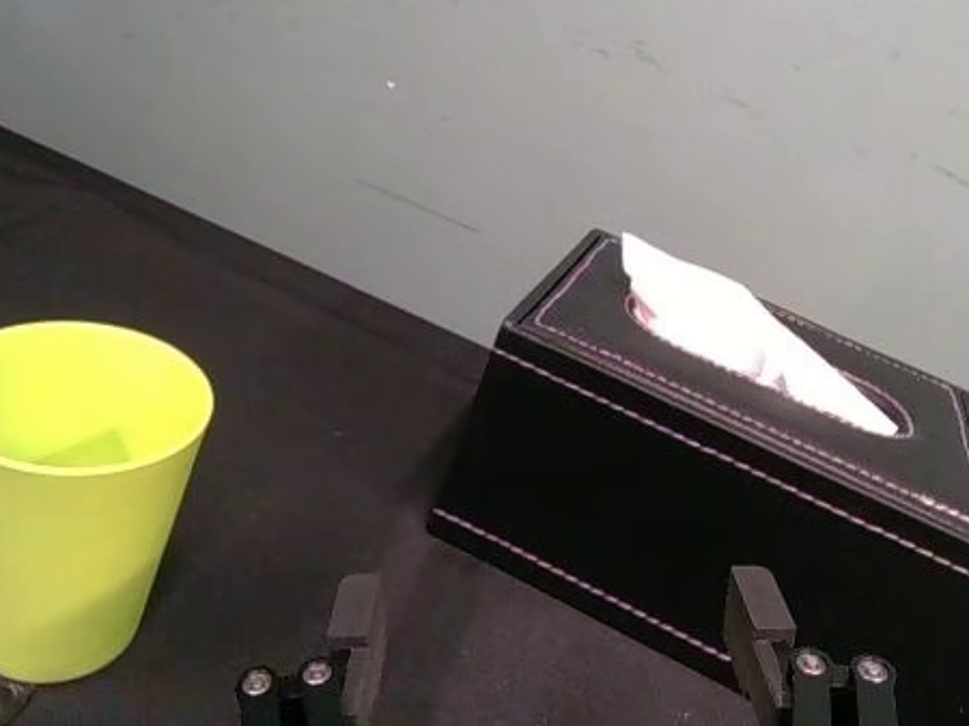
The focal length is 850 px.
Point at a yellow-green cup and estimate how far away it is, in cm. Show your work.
Position in the image: (69, 423)
Endpoints: (56, 321), (114, 656)
Span in the image = √((114 - 56)² + (656 - 321)²) = 340 px
Real span ≈ 9.4 cm
Distance = focal length × real span / span in the image = 850 × 9.4 / 340 = 23.5 cm
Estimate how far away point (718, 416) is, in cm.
27.0
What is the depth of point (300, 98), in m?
0.725
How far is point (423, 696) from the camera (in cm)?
26.1
